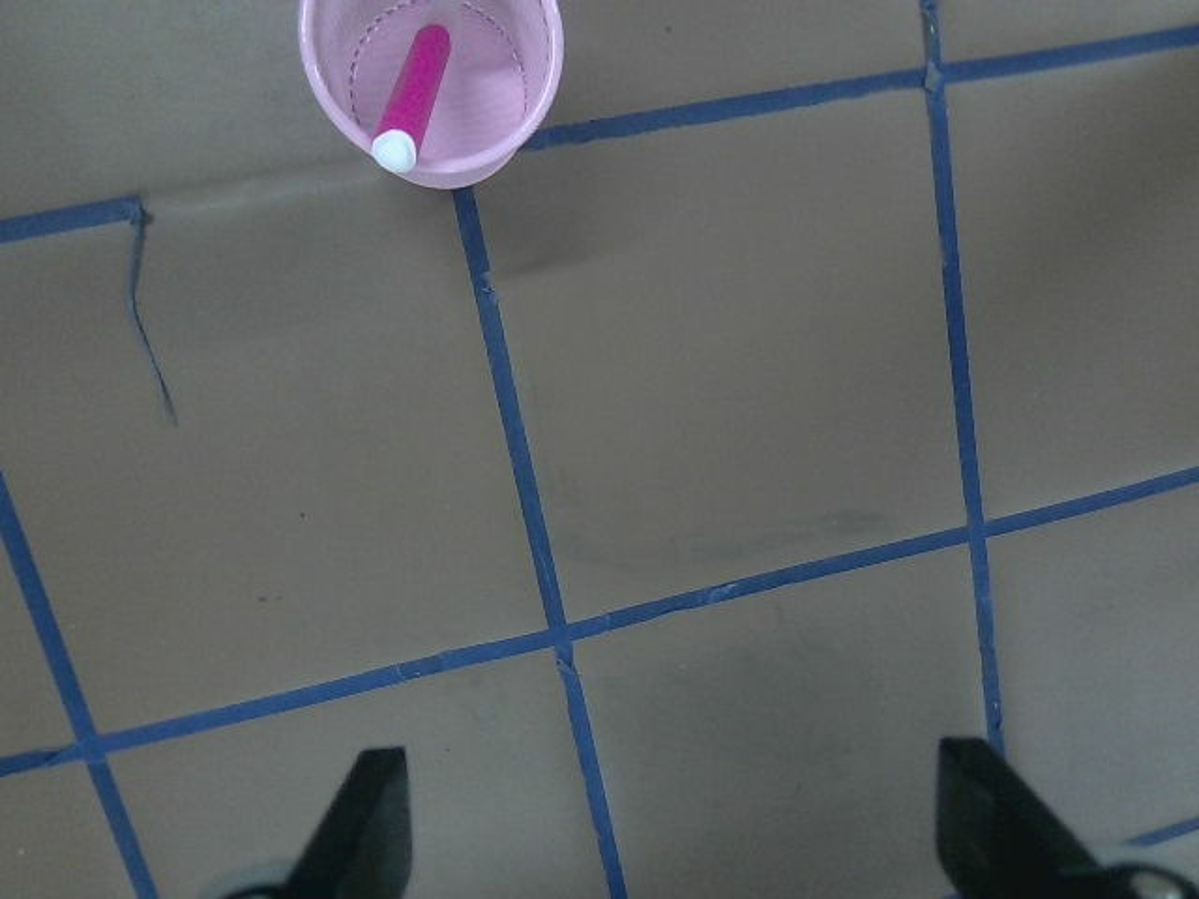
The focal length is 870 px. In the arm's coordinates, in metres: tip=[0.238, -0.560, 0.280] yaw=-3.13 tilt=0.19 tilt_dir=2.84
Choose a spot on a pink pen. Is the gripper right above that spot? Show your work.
Pink pen: pixel (401, 130)
Where the gripper would land: (526, 472)
Offset right in the image ≈ -0.046 m
Offset up in the image ≈ 0.143 m
Image right, in the arm's axes = (cos(yaw), sin(yaw)) = (cos(-3.13), sin(-3.13)) = (-1.000, -0.012)
Image up, in the arm's axes = (-sin(yaw), cos(yaw)) = (0.012, -1.000)
Move = offset right × image right + offset up × image up = -0.046 × (-1.000, -0.012) + 0.143 × (0.012, -1.000) = (0.048, -0.142) m
Target = tip + move = (0.238, -0.560) + (0.048, -0.142) = (0.286, -0.702) m
Distance to move = √(0.048² + (-0.142)²) = 0.150 m
Lined up (within 0.02 m)? 0.150 ≥ 0.02, so no
